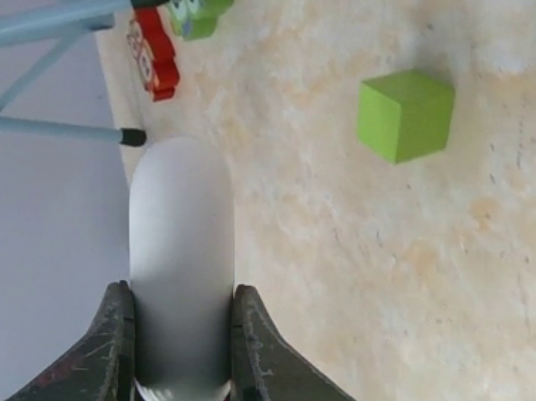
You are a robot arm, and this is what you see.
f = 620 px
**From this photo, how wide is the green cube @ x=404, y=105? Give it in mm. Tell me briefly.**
Approximately 34 mm.

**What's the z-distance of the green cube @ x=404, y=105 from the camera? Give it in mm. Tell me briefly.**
Looks like 218 mm.

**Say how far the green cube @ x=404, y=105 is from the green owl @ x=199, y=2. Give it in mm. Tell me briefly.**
Looks like 196 mm.

